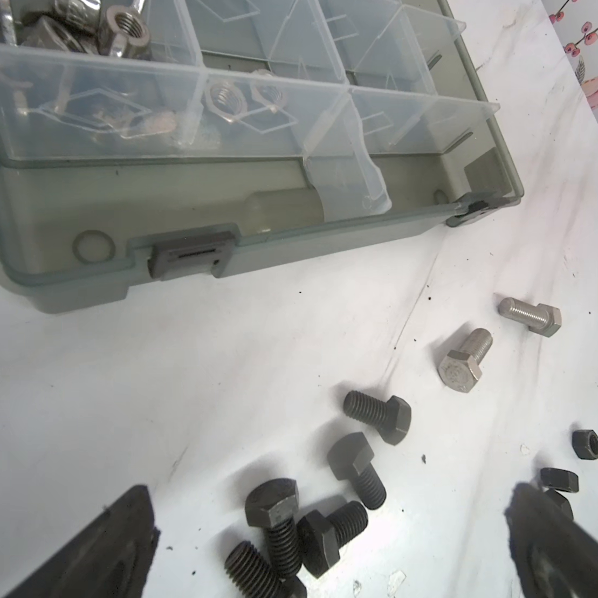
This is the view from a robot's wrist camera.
Prompt: If you sort the silver screw at [458, 368] and the black hex nut at [584, 438] by negative x ascending, which is at index 0, the black hex nut at [584, 438] or the silver screw at [458, 368]?
Response: the black hex nut

Prompt: A point further along the ray from the silver screw at [458, 368] past the black hex nut at [584, 438] lies on which side of the black hex nut at [584, 438], left or right?
Response: right

